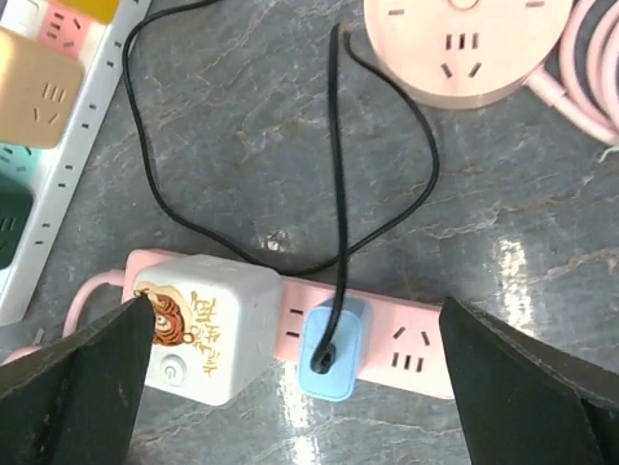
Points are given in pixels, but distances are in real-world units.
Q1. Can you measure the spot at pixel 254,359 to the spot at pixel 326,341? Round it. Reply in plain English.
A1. ~4 cm

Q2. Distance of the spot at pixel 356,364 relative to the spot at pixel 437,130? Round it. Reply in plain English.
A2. I get 14 cm.

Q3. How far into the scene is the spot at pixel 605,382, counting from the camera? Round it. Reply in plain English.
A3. That's 8 cm.

